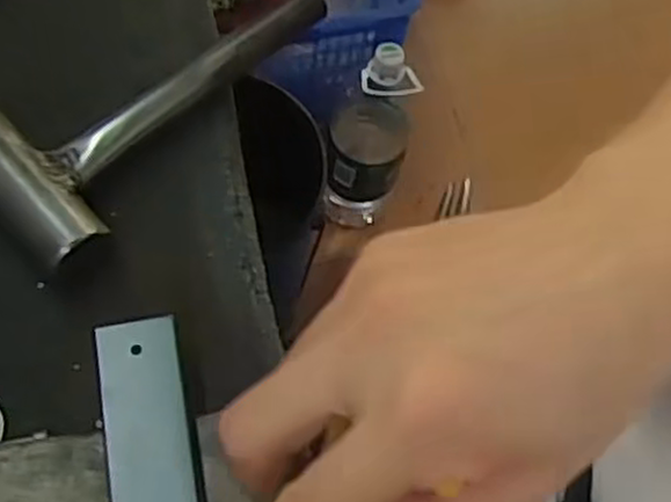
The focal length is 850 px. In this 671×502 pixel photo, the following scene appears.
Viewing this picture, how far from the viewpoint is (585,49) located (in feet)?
4.416

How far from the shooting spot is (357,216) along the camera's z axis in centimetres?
117.0

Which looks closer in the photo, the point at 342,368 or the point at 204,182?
the point at 342,368

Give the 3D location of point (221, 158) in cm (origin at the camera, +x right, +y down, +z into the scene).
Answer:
(-4.8, -3.9, 35.9)

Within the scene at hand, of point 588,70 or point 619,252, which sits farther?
point 588,70

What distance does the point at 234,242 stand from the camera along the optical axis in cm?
34.3

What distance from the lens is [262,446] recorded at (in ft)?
0.802

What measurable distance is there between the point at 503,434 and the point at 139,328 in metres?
0.135

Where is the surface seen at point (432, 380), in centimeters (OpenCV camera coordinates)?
(2.5, 3.3, 21.8)

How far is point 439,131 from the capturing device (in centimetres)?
122.2

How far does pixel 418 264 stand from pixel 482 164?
1012 mm

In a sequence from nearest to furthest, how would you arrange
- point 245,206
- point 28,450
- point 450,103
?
1. point 28,450
2. point 245,206
3. point 450,103

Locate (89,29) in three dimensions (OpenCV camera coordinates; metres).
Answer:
(-0.113, -0.102, 0.391)

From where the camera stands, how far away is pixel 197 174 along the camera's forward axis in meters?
0.353

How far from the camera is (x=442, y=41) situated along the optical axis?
1.274 m

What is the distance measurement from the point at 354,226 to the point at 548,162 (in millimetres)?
313

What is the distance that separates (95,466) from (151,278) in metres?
0.079

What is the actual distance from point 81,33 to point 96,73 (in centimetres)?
2.5

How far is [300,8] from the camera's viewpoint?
1.258 ft

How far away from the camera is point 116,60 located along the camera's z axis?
38.3 cm

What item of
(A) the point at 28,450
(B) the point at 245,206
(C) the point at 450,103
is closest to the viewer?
(A) the point at 28,450

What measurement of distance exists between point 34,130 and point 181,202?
77 millimetres
